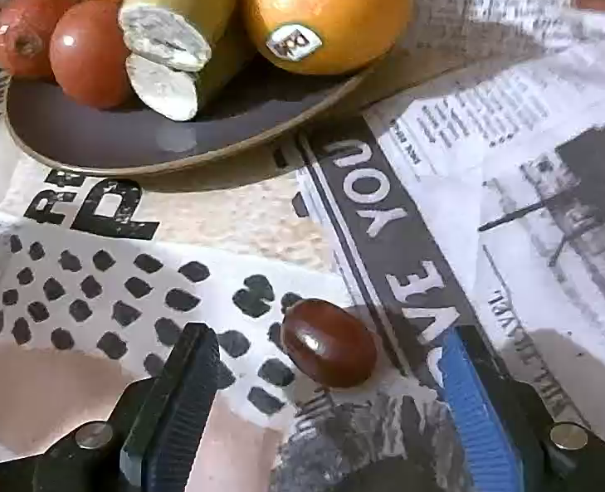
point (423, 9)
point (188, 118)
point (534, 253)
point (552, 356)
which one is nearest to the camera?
point (552, 356)

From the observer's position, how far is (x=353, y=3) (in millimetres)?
153

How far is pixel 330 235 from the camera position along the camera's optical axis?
0.539 feet

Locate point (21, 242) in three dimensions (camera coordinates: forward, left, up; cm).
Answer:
(18.8, 11.5, 0.0)

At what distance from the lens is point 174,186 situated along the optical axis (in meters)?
0.189

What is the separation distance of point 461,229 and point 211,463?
0.338 feet

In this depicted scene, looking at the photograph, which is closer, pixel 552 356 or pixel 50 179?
pixel 552 356

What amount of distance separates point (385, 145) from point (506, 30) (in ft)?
0.360

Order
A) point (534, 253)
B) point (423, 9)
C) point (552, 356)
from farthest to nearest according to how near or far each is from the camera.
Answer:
point (423, 9) > point (534, 253) > point (552, 356)

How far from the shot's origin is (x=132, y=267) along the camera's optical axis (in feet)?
0.558

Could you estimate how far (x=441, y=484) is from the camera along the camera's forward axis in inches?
4.46

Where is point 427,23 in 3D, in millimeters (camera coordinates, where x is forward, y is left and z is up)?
(235, -62, 111)

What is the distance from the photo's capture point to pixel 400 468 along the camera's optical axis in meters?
0.118

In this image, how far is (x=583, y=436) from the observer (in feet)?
0.238

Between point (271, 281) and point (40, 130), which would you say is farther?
point (40, 130)

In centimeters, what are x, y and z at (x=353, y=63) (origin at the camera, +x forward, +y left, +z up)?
(17.1, -1.8, 6.3)

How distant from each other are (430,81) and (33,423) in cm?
19.2

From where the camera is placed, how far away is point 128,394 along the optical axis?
3.71 inches

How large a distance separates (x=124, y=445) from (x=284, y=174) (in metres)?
0.122

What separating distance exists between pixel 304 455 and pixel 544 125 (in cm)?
14.4

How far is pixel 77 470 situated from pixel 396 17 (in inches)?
6.35

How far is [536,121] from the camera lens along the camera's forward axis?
178 mm

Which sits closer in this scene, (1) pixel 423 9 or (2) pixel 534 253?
(2) pixel 534 253
